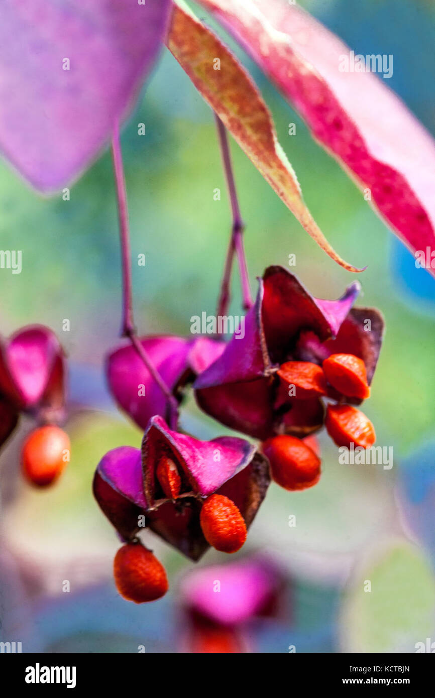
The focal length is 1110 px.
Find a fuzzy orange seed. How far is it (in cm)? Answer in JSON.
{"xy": [44, 454], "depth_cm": 12.0}
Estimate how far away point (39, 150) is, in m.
0.068
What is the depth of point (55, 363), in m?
0.133
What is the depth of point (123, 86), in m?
0.069
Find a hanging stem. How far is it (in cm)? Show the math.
Position in the image: (126, 277)
Opposite edges: (116, 124), (173, 428)
Size in pixels = sqrt((173 - 116)**2 + (428 - 124)**2) = 309 px
Real size ~ 3.2 cm
Depth = focal length * real size / size in pixels = 1110 * 3.2 / 309 = 11.5 cm
